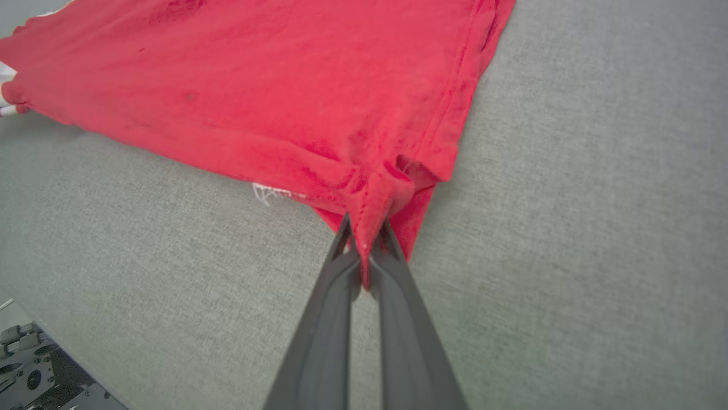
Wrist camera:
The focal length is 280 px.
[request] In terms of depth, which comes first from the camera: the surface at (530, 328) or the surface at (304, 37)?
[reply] surface at (530, 328)
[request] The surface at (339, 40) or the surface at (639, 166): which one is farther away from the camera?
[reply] surface at (339, 40)
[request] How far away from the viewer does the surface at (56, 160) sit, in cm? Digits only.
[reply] 20.1
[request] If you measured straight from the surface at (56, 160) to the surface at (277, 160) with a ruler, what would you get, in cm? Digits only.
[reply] 18.7
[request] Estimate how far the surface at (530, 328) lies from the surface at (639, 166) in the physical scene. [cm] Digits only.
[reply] 10.5
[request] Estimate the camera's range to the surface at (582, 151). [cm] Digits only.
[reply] 14.6
